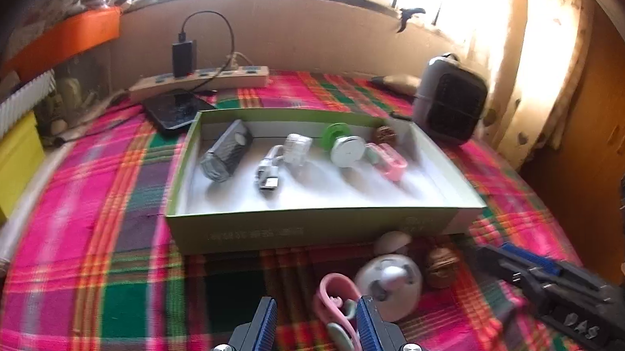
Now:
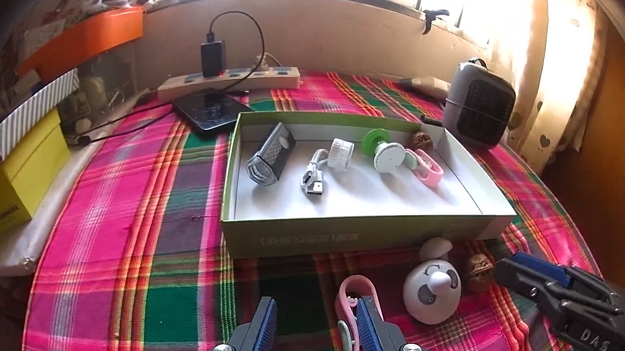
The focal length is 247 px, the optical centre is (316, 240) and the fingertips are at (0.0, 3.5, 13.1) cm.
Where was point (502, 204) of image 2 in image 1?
[469, 196]
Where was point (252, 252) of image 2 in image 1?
[200, 248]
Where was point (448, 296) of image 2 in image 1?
[403, 292]
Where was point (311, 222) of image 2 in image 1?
[259, 215]
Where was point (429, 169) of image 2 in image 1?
[391, 162]
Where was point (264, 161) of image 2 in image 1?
[217, 158]
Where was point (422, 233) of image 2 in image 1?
[381, 227]
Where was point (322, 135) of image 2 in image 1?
[282, 132]
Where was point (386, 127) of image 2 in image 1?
[347, 122]
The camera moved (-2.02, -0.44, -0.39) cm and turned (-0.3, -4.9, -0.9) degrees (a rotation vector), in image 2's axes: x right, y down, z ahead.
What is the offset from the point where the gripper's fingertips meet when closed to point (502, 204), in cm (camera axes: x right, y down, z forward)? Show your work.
Match in image 1: (469, 196)
Lens distortion: too large to triangulate
Estimated depth: about 18.5 cm
Right of the camera: about 17.8 cm
Down from the camera: about -3.5 cm
From the fingertips = (right, down, depth) - fingertips = (17.8, -3.5, 18.5) - (0.0, 3.5, 13.1) = (17.8, -7.0, 5.4) cm
If I closed now, would that point be between the fingertips? no
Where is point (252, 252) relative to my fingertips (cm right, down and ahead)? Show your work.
Match in image 1: (200, 248)
Lens distortion: too large to triangulate
Estimated depth: about 14.9 cm
Right of the camera = (x - centre x) * depth / focal length = (252 - 316) * 14.9 / 247 = -3.9 cm
Down from the camera = (y - centre y) * depth / focal length = (252 - 240) * 14.9 / 247 = 0.7 cm
From the fingertips = (right, down, depth) - fingertips = (-3.9, 0.7, 14.9) - (0.0, 3.5, 13.1) = (-3.9, -2.8, 1.8) cm
If I closed now, would that point be between the fingertips? no
